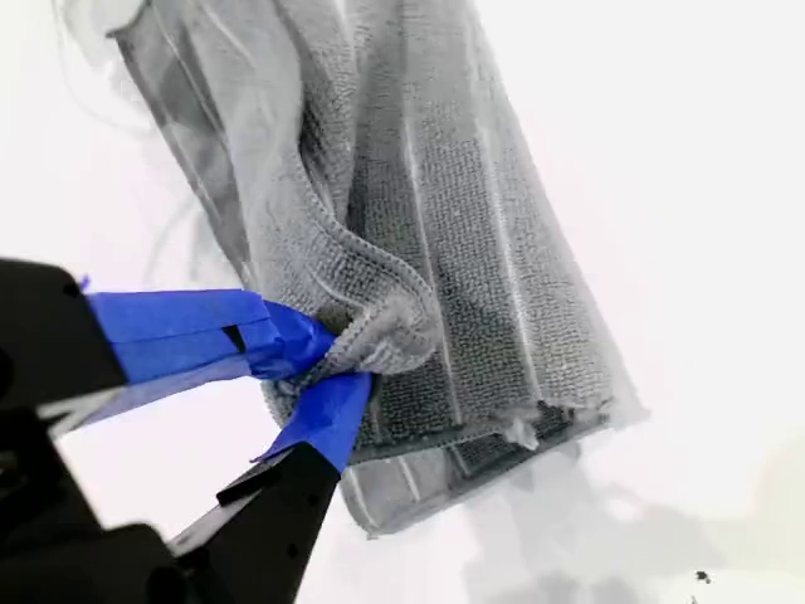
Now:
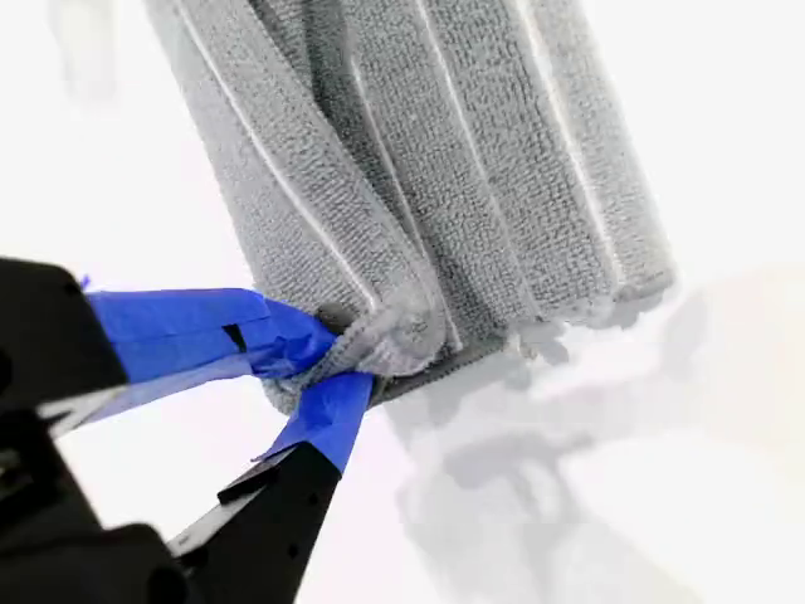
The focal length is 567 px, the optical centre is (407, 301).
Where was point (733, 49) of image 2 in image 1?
[591, 494]
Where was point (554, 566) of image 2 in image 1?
out of view
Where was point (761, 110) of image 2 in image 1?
[610, 543]
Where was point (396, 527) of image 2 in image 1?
out of view
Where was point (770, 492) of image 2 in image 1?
out of view
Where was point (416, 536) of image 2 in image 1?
out of view
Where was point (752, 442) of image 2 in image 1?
out of view
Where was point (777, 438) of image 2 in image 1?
out of view
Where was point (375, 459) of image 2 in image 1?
out of view
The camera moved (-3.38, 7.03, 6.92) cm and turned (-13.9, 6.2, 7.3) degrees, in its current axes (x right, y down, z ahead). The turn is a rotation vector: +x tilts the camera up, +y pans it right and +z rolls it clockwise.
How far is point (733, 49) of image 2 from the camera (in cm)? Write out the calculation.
Match in image 1: (591, 494)
Lens distortion: small
With the camera's turn undone = (591, 494) rotated by (13.9, -6.2, -7.3) degrees = (531, 328)
Disparity in y = 328 - 49 = 279 px
Pixels from centre = 328 - 301 = 27 px
Depth = (focal length * move down - pixels from centre * move ahead) / disparity = (567 * 7.03 - 27 * 6.92) / 279 = (3986.01 - 186.84) / 279 = 3799.17 / 279 = 13.6 cm
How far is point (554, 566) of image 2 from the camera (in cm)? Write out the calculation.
Match in image 1: out of view, so can't triangulate
Depth: about 18.3 cm
